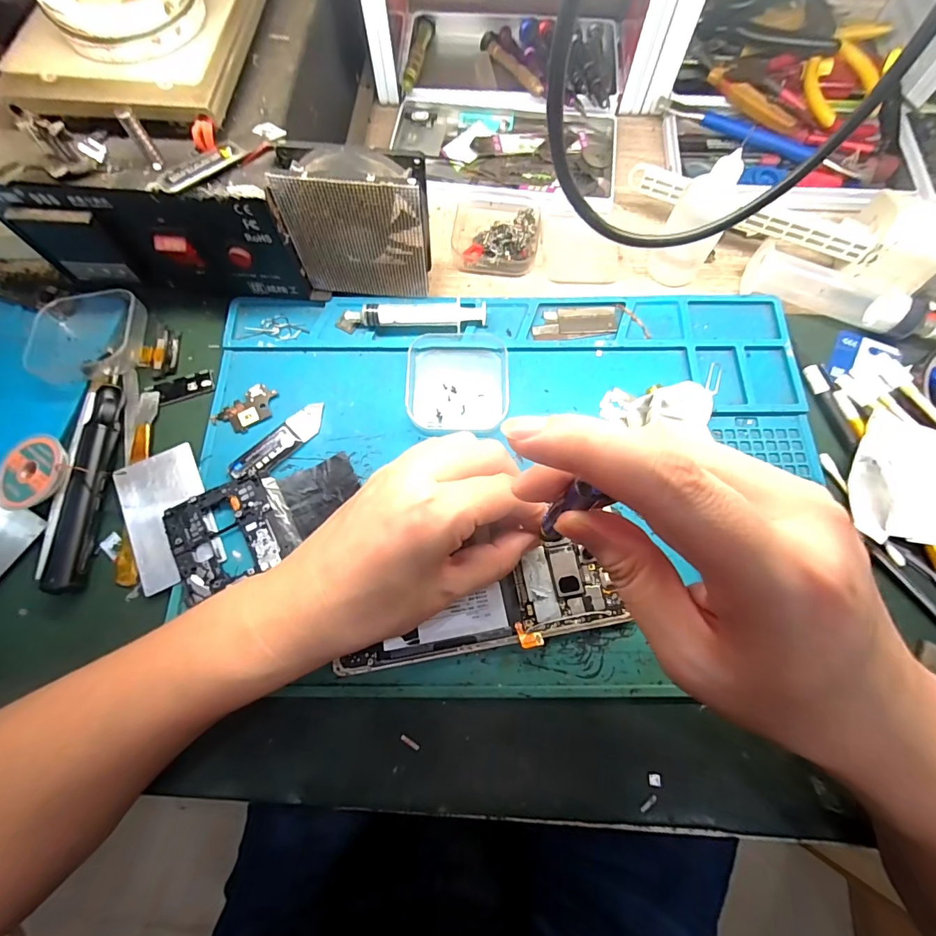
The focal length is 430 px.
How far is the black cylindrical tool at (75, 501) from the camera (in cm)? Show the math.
Edge pixels: (108, 383), (56, 594)
True size across the view ≈ 12.7 cm
Apparent size = sqrt((108 - 56)^2 + (594 - 383)^2) = 217 px
Distance = focal length * true size / apparent size = 430 * 12.7 / 217 = 25.2 cm
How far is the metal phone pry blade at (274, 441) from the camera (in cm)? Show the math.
Edge pixels: (232, 479), (324, 407)
True size across the view ≈ 7.2 cm
Apparent size = sqrt((324 - 232)^2 + (479 - 407)^2) = 117 px
Distance = focal length * true size / apparent size = 430 * 7.2 / 117 = 26.5 cm
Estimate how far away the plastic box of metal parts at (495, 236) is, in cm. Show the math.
Edge pixels: (451, 239), (539, 239)
True size across the view ≈ 6.5 cm
Apparent size = 539 - 451 = 88 px
Distance = focal length * true size / apparent size = 430 * 6.5 / 88 = 31.8 cm
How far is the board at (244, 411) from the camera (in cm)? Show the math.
Edge pixels: (212, 421), (277, 393)
True size across the view ≈ 4.5 cm
Apparent size = sqrt((277 - 212)^2 + (421 - 393)^2) = 71 px
Distance = focal length * true size / apparent size = 430 * 4.5 / 71 = 27.3 cm
